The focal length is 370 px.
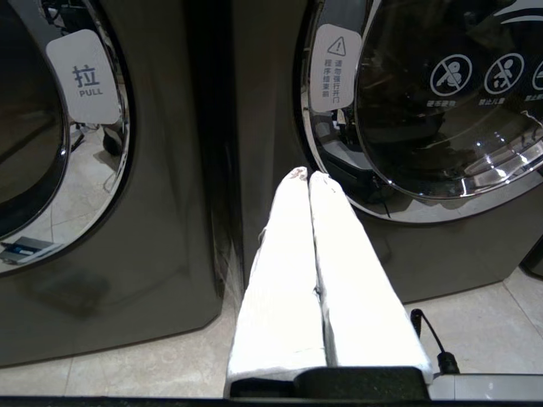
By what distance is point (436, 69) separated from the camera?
45.2 cm

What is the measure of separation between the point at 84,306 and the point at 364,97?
566 mm

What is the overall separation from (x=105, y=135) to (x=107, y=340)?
1.550 ft

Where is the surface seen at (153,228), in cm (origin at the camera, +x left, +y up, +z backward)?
(17.8, -3.7, -55.8)

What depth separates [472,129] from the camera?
20.57 inches

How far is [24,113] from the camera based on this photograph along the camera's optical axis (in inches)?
15.84

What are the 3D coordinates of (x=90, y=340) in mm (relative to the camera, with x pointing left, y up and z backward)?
(350, -265, -713)

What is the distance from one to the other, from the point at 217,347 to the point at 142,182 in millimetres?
424

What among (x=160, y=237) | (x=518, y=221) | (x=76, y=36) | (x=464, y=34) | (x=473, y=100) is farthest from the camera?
(x=518, y=221)

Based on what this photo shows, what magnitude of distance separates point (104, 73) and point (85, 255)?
0.291m

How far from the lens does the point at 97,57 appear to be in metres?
0.377

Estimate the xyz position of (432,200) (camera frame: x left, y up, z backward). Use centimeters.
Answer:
(-25.4, 0.5, -58.2)

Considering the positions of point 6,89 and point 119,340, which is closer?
point 6,89

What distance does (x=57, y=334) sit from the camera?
678 mm

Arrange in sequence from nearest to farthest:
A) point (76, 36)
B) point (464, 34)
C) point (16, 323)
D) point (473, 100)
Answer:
point (76, 36) < point (464, 34) < point (473, 100) < point (16, 323)

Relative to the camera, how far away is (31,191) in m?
0.461

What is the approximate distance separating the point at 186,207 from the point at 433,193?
381 mm

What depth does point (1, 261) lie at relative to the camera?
0.509 metres

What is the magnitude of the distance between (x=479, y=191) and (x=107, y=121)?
554mm

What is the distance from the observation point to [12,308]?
60.3 centimetres

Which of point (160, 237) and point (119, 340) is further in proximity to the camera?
point (119, 340)

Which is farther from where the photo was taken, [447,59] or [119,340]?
[119,340]

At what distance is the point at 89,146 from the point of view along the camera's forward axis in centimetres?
43.4
